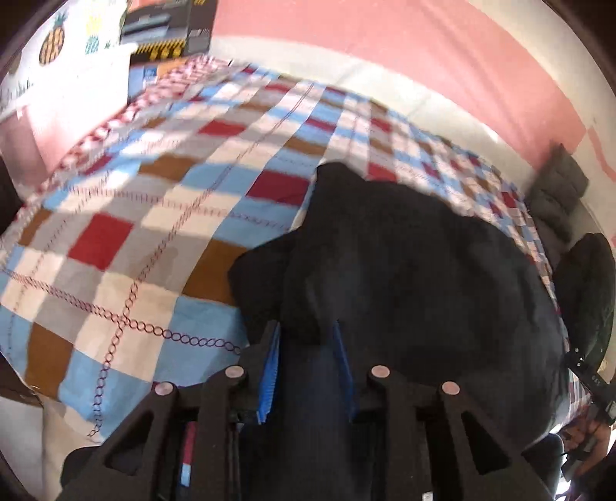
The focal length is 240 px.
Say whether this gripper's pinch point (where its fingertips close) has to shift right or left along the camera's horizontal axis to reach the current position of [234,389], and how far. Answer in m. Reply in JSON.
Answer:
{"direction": "left", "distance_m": 0.023}

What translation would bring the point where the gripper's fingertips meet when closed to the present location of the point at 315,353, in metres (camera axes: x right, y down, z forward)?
(0.007, 0.019, 0.010)

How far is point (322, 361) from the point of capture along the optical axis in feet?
0.451

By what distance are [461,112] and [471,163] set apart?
203 millimetres

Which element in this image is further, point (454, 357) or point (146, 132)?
point (146, 132)

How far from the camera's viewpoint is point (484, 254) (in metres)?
0.202

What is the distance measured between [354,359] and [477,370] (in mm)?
140

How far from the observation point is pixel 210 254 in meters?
0.220

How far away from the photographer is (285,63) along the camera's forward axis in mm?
595

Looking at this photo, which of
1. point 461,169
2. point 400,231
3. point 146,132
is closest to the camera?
point 400,231

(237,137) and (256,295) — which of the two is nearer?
(256,295)

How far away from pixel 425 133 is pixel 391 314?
79.8 centimetres

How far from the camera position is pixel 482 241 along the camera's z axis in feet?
0.697

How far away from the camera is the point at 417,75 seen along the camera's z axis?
548 millimetres

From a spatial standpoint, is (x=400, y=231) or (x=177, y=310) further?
(x=400, y=231)

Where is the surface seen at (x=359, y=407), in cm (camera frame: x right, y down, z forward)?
(1.7, 4.4, 6.4)

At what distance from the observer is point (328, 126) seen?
1.589 feet

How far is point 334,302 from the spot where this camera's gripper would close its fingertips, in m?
0.035

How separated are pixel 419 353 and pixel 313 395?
0.085 m

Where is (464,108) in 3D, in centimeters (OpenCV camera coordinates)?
(59.4, -58.5, 58.3)

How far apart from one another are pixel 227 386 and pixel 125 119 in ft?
1.824

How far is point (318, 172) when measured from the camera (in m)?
0.255

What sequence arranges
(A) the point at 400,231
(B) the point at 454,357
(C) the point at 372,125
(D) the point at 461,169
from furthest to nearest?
(D) the point at 461,169 → (C) the point at 372,125 → (A) the point at 400,231 → (B) the point at 454,357

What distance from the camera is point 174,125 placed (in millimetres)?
331

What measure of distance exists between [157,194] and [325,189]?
20.0 cm

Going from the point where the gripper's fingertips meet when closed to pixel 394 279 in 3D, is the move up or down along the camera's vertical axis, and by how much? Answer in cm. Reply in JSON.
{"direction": "up", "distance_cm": 2.4}

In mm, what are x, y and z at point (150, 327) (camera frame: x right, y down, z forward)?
(-127, 51, 163)
